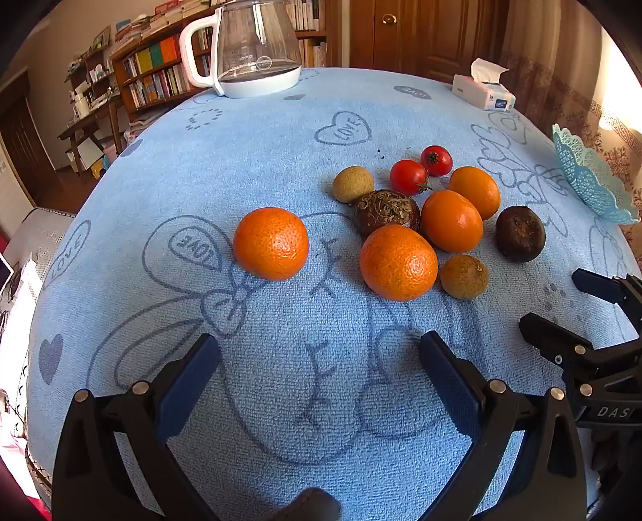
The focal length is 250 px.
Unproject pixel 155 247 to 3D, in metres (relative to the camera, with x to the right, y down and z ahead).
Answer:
(-0.114, -0.012, 0.145)

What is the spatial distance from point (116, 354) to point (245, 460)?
0.302ft

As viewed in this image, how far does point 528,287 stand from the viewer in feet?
0.41

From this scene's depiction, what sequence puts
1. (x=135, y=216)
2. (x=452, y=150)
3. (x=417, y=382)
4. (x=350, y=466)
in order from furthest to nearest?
(x=452, y=150) > (x=135, y=216) > (x=417, y=382) > (x=350, y=466)

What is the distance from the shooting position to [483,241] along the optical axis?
14.7 centimetres

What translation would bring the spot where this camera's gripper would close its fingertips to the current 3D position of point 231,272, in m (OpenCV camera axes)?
(-0.049, -0.030, 0.004)

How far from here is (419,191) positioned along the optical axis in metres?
0.17

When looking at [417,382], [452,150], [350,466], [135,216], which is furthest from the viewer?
[452,150]

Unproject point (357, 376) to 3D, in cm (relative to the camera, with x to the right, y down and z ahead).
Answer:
(1.7, 5.0, 10.1)

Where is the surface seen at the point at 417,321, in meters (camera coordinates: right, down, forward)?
(0.050, 0.029, 0.116)

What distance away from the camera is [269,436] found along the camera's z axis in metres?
0.09

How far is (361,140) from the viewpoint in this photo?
22.0 cm

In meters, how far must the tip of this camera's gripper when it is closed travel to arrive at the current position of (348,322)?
0.02

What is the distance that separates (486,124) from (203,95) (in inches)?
19.28

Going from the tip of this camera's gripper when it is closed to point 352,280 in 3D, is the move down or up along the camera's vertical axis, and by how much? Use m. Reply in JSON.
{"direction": "up", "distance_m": 0.026}

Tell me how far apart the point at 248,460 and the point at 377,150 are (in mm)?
247

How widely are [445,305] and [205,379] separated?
124 mm

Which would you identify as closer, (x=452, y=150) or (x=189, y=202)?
(x=189, y=202)

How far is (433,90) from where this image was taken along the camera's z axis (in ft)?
1.16

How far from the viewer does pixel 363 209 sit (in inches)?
5.59

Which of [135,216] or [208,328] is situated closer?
[208,328]

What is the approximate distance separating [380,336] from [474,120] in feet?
1.22

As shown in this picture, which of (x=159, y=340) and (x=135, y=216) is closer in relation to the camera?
(x=159, y=340)

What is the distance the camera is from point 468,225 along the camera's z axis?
122 millimetres

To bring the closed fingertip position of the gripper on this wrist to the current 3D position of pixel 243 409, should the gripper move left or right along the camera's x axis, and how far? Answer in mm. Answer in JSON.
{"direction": "left", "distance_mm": 33}

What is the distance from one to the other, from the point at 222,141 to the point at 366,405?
0.26m

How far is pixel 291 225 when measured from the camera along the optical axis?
0.11 metres
